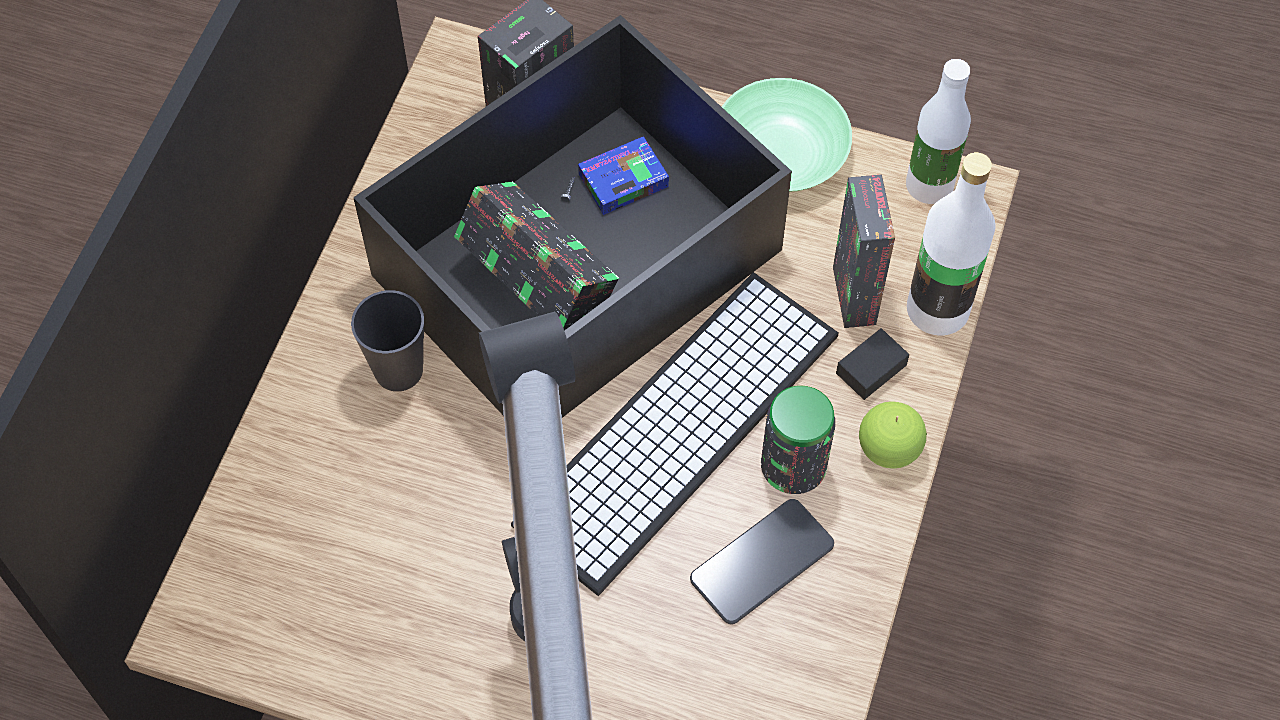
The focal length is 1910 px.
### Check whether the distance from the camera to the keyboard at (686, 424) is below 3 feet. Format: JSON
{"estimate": false}

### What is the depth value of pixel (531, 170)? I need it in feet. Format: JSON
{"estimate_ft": 7.8}

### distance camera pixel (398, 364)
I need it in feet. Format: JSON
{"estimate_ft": 7.1}

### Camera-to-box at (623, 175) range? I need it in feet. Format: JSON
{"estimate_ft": 7.7}

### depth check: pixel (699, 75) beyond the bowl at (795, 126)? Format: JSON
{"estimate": true}

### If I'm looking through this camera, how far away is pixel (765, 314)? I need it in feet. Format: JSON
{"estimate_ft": 7.4}

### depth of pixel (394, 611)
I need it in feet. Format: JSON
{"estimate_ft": 6.9}

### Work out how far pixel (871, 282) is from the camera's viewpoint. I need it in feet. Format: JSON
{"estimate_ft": 7.2}

